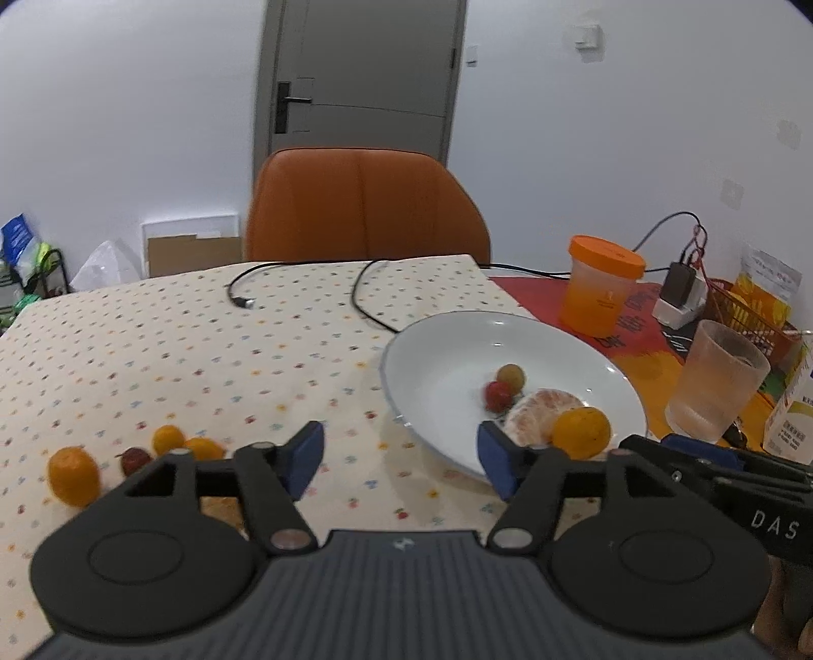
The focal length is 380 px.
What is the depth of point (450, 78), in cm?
142.7
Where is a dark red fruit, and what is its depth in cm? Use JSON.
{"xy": [498, 395], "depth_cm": 27.2}
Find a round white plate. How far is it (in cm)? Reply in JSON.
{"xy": [436, 369], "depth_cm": 30.7}
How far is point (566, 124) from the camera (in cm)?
92.6
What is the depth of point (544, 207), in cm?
109.8
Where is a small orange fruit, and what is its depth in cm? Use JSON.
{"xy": [167, 438], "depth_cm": 19.8}
